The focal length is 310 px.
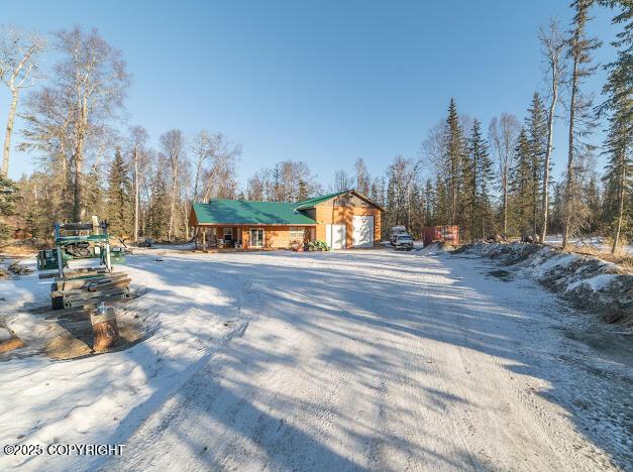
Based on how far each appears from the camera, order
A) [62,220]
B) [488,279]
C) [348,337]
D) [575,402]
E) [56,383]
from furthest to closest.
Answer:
[62,220], [488,279], [348,337], [56,383], [575,402]

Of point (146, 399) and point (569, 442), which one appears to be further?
point (146, 399)

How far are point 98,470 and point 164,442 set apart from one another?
51 centimetres

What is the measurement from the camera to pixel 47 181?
28609 millimetres

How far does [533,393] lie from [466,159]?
3894 centimetres

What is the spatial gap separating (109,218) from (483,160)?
4766 centimetres

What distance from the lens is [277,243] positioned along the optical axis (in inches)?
1214

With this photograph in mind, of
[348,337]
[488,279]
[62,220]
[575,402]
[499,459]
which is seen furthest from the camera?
[62,220]

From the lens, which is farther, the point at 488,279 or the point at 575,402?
the point at 488,279

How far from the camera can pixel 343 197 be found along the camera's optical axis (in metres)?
32.7

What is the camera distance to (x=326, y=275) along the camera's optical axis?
40.0 ft

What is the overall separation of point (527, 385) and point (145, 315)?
304 inches

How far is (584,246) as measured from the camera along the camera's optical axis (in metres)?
15.4

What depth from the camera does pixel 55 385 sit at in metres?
4.18

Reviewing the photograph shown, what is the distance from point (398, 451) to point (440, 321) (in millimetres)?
4195

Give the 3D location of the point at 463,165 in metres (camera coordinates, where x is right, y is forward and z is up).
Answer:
(18.51, 38.62, 8.81)

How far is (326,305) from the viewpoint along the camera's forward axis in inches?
309

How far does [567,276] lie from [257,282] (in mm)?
9900

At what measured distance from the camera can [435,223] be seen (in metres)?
50.9

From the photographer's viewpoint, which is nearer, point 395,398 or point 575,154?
point 395,398

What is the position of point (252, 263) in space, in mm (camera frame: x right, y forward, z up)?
(-3505, 16953, -1530)

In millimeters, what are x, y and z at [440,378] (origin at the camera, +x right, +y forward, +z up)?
(1667, 4129, -1918)

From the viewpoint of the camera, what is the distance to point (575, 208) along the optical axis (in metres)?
17.1
